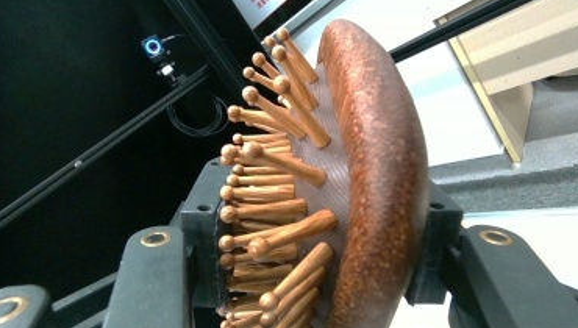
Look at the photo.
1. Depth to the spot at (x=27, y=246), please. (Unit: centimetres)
102
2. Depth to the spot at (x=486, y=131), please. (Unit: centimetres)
135
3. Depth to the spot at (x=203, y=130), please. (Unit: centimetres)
146
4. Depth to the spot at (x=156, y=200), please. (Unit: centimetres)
131
